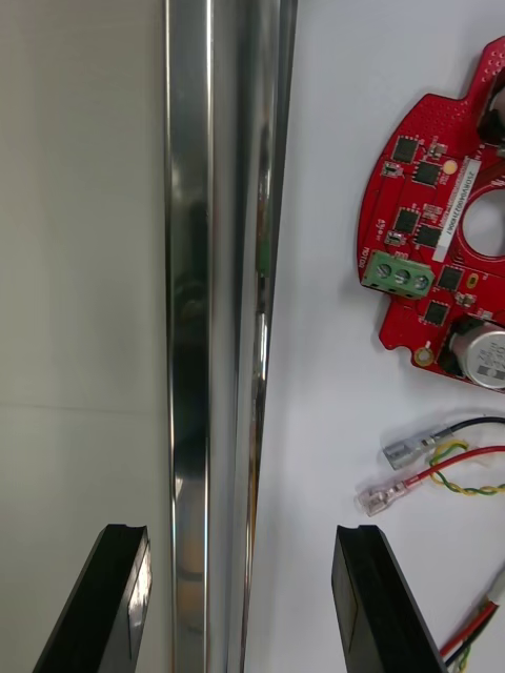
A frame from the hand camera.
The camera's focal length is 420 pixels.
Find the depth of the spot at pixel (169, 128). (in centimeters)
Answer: From the lens, the spot at pixel (169, 128) is about 9.0 cm away.
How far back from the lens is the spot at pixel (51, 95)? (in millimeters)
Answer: From where the picture was taken, the spot at pixel (51, 95) is about 118 mm away.
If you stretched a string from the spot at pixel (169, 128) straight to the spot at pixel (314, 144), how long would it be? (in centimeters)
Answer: The 3D distance between the spot at pixel (169, 128) and the spot at pixel (314, 144) comes to 4.6 cm.
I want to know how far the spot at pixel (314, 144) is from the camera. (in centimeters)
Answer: The distance from the camera to the spot at pixel (314, 144) is 11.6 cm.
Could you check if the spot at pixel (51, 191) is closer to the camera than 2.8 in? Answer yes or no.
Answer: no
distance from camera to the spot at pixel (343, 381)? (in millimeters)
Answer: In camera coordinates, the spot at pixel (343, 381) has a depth of 135 mm.
